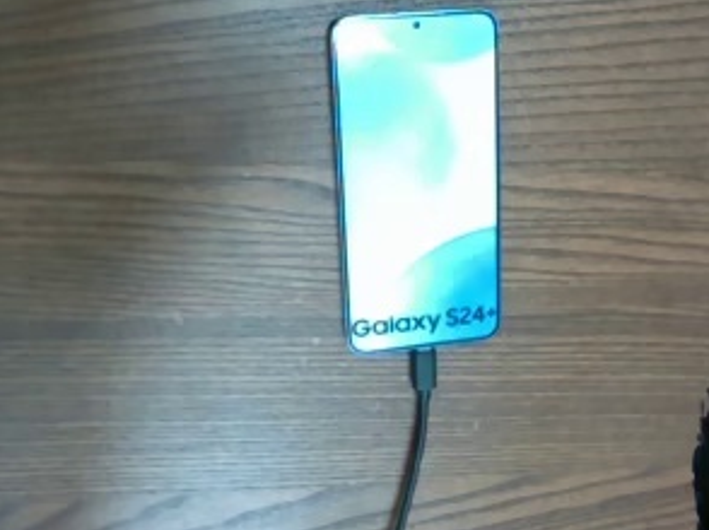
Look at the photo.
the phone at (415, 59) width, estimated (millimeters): 74
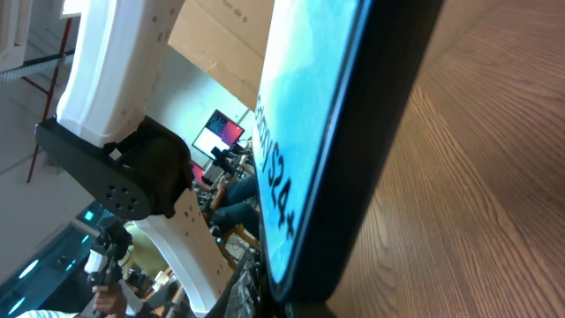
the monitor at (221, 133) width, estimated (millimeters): 328
